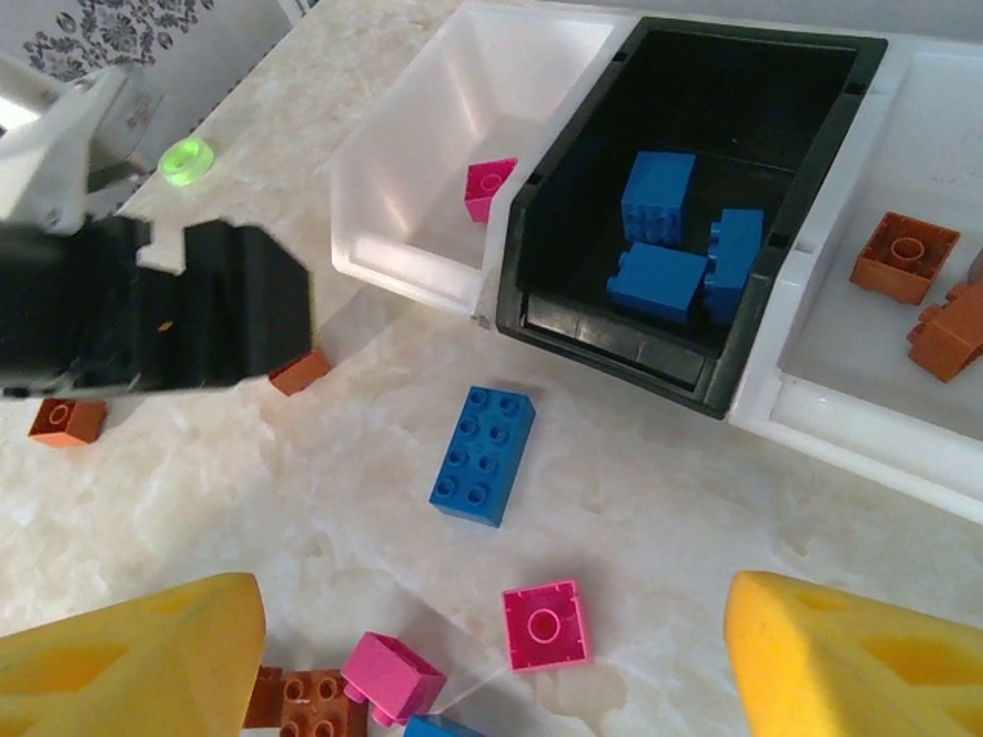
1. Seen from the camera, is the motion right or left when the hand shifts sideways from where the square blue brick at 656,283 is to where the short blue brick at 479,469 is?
left
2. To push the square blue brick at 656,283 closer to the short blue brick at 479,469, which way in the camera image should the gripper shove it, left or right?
left
